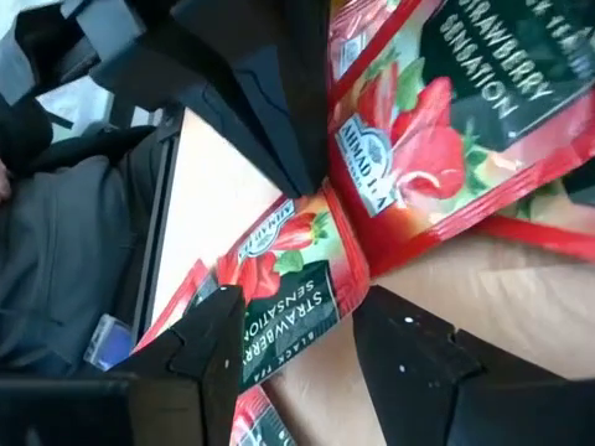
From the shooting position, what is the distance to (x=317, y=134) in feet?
0.435

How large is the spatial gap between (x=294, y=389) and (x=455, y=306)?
0.054 m

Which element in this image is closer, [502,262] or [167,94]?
[502,262]

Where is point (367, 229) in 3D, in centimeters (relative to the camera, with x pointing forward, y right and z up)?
(12.2, 2.0, -0.2)

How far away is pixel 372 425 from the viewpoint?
106 mm

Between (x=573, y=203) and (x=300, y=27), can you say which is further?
(x=300, y=27)

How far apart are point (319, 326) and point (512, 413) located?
0.067 meters

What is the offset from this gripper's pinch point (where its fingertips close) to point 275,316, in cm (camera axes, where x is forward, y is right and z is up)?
(1.7, -0.8, -1.0)

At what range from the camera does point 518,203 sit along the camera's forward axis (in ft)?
0.319

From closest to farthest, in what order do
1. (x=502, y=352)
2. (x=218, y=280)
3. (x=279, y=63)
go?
(x=502, y=352) → (x=279, y=63) → (x=218, y=280)

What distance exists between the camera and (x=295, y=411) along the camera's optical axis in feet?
0.397

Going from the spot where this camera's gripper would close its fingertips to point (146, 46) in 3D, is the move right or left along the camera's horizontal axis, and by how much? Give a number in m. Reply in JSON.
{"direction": "left", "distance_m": 0.041}

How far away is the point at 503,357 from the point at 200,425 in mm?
50

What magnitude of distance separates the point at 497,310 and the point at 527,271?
11 mm

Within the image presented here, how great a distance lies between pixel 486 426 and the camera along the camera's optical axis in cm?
5.7

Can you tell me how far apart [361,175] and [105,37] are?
0.081m

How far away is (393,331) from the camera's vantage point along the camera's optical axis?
83mm

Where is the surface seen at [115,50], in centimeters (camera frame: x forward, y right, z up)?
(10.5, -4.9, 4.6)

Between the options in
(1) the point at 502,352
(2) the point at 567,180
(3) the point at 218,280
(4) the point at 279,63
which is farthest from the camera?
(3) the point at 218,280

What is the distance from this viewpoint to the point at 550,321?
89mm

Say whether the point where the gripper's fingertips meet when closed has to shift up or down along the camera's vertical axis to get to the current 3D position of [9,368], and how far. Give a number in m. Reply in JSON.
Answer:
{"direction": "down", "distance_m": 0.134}

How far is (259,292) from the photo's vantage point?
13.5 centimetres

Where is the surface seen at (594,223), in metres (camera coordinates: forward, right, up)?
(0.087, 0.059, 0.000)

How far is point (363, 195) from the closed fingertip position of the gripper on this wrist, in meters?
0.036

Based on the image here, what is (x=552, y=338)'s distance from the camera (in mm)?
88
